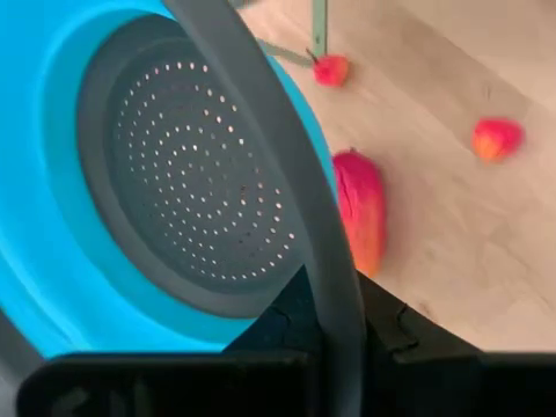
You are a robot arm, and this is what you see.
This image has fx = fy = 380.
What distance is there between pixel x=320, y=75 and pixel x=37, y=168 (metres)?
0.245

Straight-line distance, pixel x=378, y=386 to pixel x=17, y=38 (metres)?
0.167

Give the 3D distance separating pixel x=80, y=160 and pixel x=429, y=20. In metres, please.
0.274

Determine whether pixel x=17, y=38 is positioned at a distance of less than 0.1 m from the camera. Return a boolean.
False

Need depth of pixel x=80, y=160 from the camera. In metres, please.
0.185

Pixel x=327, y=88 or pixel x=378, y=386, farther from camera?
pixel x=327, y=88

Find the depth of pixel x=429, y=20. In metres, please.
0.294

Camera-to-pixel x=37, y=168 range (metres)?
0.174

